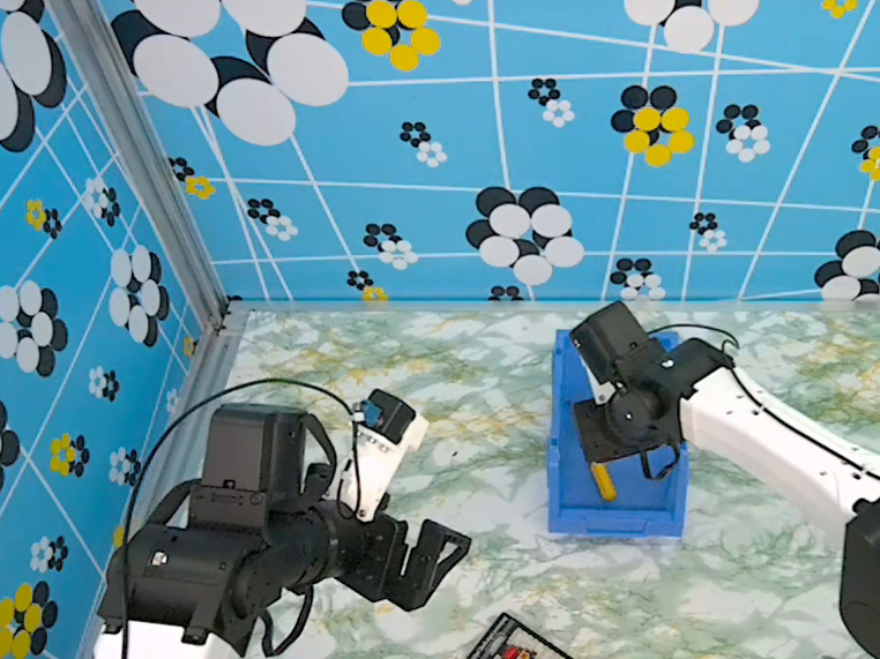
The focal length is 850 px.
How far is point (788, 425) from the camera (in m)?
0.644
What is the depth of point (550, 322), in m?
1.216
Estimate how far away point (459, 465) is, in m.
1.061
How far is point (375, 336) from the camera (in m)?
1.200
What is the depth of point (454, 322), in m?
1.214
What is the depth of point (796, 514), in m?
1.015
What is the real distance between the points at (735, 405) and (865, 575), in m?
0.164
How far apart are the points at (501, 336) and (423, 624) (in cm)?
43.2
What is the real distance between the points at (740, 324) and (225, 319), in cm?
74.9
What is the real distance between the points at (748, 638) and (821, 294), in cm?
55.8
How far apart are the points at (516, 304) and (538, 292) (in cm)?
3.7
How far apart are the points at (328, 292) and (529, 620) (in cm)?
59.8
